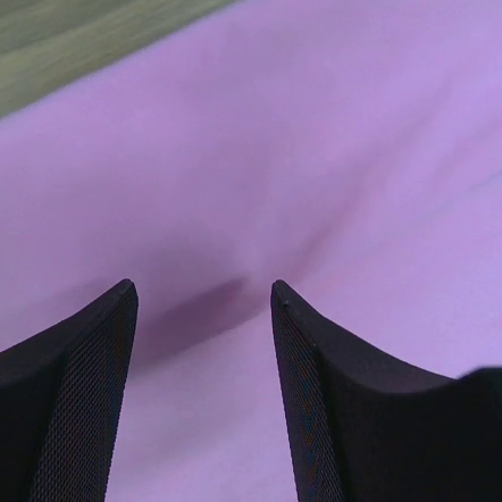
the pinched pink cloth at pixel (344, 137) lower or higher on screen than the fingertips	Higher.
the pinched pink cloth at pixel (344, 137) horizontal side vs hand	Right.
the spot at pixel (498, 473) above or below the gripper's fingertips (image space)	Below.
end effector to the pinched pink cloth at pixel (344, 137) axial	56 millimeters.
